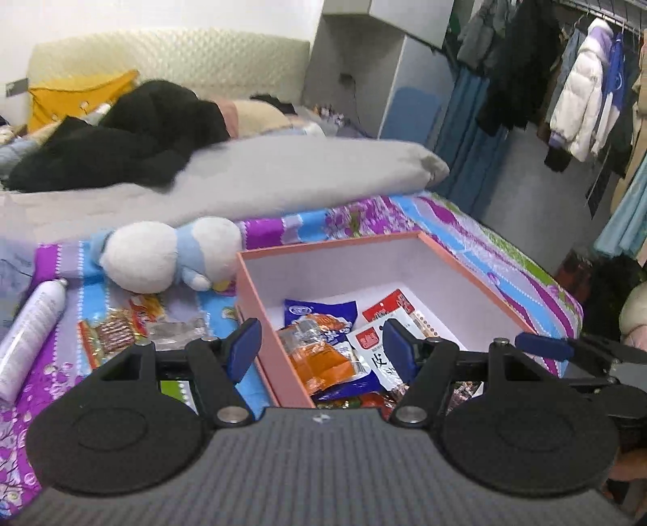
plush toy (x, y) - (162, 255)
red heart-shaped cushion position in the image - Red heart-shaped cushion not visible.
